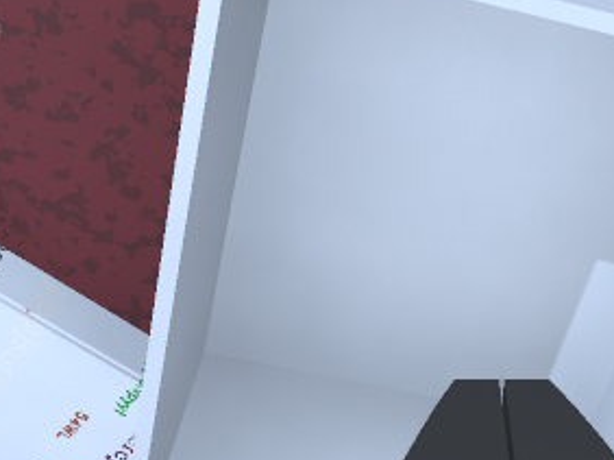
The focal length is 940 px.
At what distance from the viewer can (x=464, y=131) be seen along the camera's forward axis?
0.603 feet

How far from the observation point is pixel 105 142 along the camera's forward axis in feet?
0.649

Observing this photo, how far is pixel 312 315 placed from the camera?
0.696 feet

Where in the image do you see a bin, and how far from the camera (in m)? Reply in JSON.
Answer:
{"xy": [499, 206], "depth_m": 0.192}

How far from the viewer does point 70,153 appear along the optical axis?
20.0cm

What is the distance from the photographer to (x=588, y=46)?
171 millimetres

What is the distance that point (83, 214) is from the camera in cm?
20.8

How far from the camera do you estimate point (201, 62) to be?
0.116 m

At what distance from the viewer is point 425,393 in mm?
221
